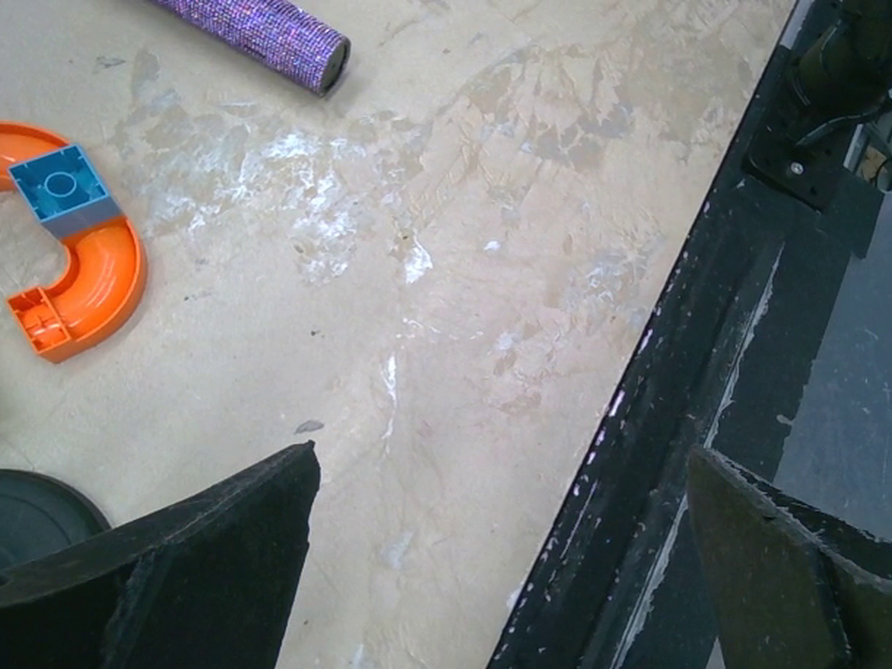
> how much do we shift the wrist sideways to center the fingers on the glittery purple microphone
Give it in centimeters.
About 14.9 centimeters to the left.
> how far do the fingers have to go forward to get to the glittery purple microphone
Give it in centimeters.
Around 28.6 centimeters forward.
